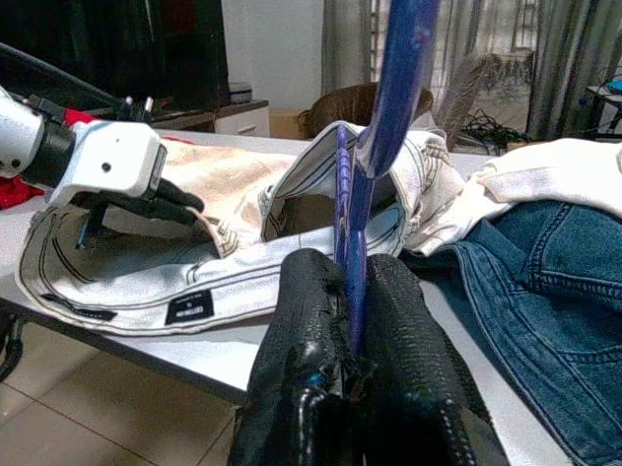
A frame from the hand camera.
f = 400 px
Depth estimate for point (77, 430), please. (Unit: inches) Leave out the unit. 39.1
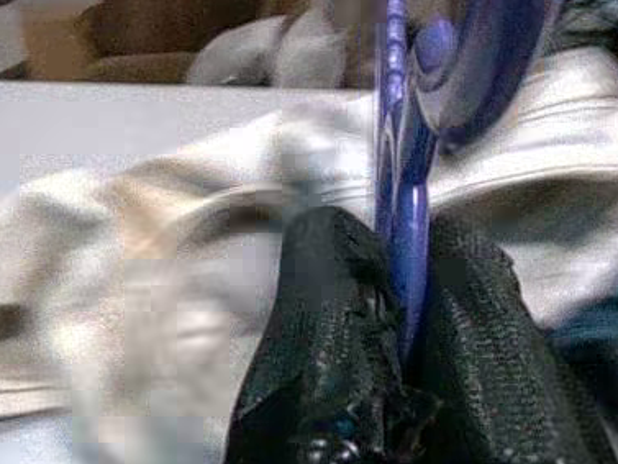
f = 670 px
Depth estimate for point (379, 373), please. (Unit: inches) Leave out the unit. 2.5
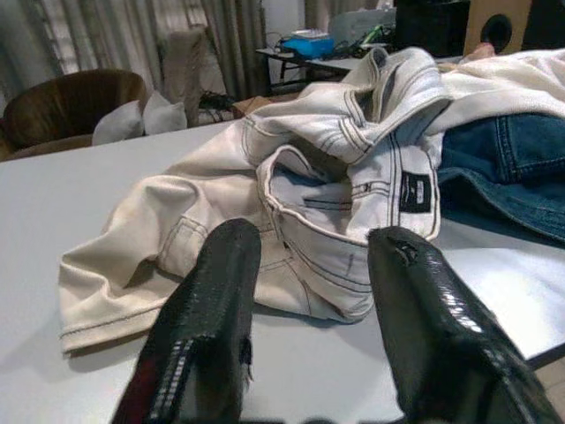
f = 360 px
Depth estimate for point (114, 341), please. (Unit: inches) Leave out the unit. 10.0
